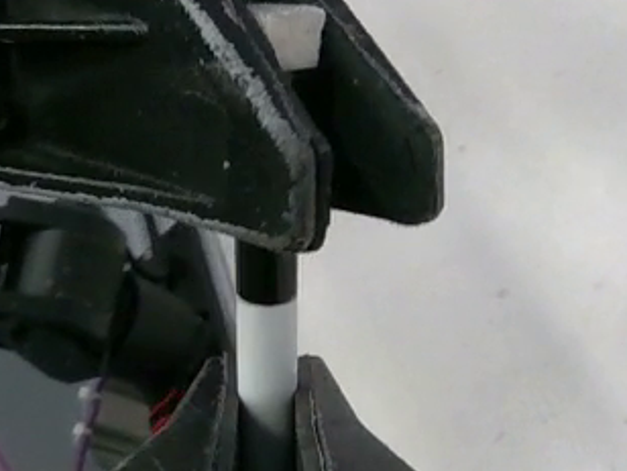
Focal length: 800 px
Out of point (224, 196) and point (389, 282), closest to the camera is point (224, 196).
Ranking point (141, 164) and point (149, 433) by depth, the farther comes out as point (149, 433).
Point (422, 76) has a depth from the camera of 49.0 cm.
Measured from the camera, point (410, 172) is 10.2 cm away.
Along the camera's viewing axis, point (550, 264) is 37.9 cm out.
